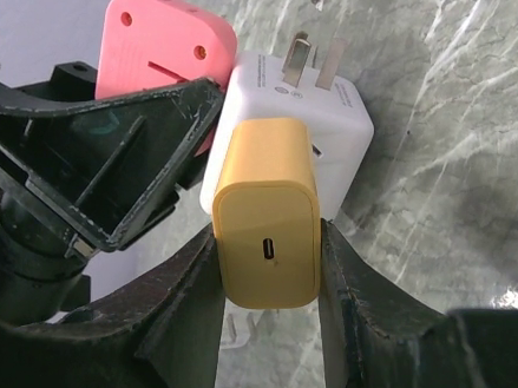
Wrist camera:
Camera-relative depth: does the white charger move closer or farther to get to the yellow plug at (264, 209)?

closer

Taking the pink plug at (159, 41) as the fixed target, in which direction, right or left, must the white charger travel within the frame?

left

Can you confirm whether the yellow plug at (264, 209) is narrower than 50 millimeters?

Yes

For the yellow plug at (264, 209), the stationary target, which direction must the pink plug at (159, 41) be moved horizontally in the image?

right

Moving the pink plug at (159, 41) so it sits at the yellow plug at (264, 209): farther from the camera, or closer to the camera?

closer

